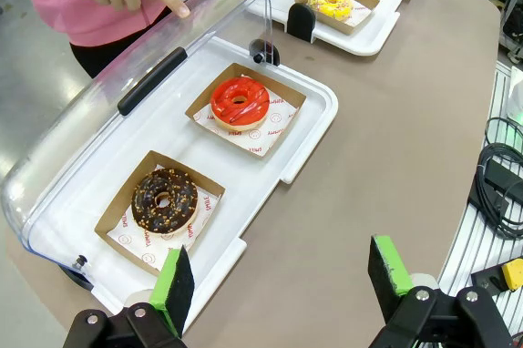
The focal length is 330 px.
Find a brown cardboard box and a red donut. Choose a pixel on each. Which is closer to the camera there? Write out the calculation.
Brown cardboard box: at (122, 201), depth ~ 42.0 cm
Red donut: at (240, 101), depth ~ 50.2 cm
Depths: 42.0 < 50.2
Closer: brown cardboard box
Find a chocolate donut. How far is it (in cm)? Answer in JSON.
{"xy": [165, 198], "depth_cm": 43.1}
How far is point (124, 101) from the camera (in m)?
0.29
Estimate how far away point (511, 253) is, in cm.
55.3
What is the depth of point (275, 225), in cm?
43.7
